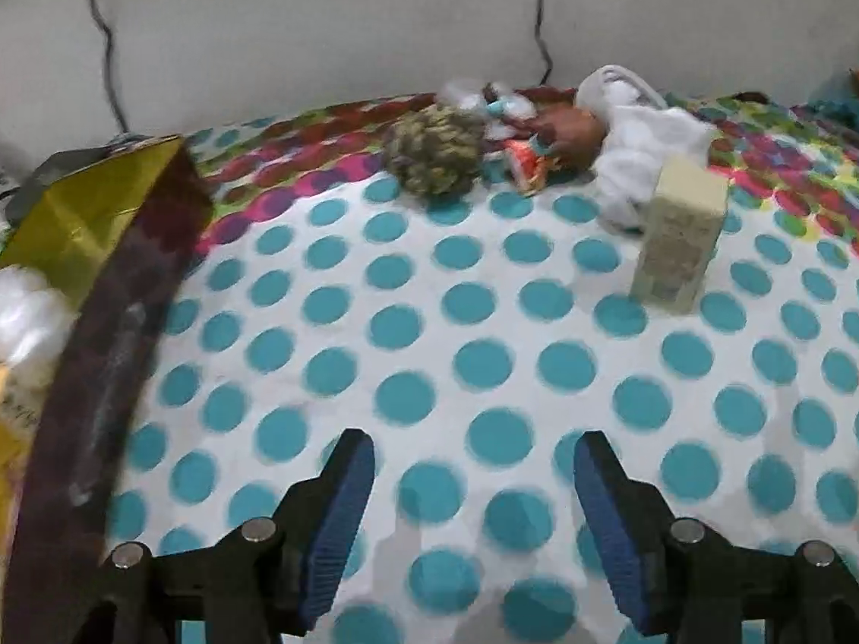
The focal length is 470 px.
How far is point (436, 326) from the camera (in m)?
0.200
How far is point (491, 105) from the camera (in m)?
0.238
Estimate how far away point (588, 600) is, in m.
0.127
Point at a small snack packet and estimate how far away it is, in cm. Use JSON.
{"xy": [532, 162], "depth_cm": 23.9}
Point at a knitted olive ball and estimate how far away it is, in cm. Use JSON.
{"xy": [436, 153], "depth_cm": 22.2}
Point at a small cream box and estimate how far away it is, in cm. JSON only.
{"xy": [680, 233], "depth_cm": 16.1}
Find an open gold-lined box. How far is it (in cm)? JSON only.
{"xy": [98, 214], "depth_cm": 26.6}
